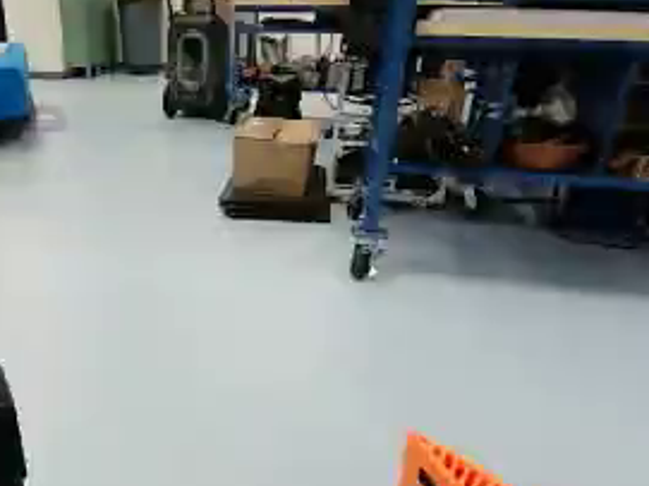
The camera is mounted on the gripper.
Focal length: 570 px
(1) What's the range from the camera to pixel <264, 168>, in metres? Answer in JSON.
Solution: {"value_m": 2.93}
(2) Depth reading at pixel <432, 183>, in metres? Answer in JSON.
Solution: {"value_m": 3.26}
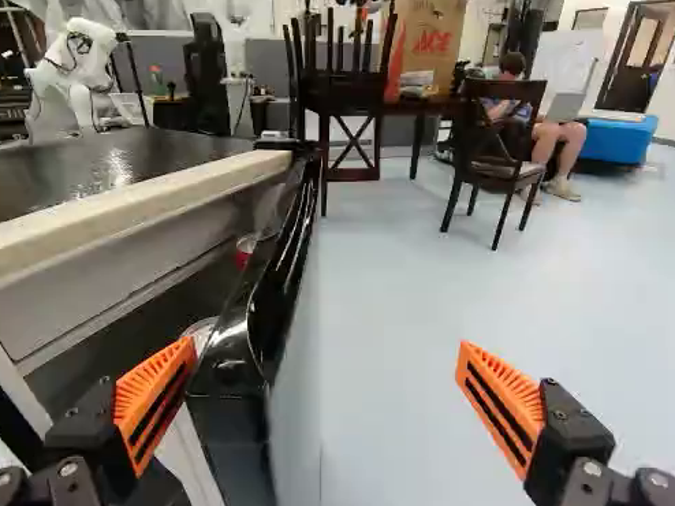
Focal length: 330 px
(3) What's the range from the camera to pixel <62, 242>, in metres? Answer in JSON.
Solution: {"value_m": 0.25}
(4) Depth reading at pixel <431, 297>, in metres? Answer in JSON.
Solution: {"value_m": 1.59}
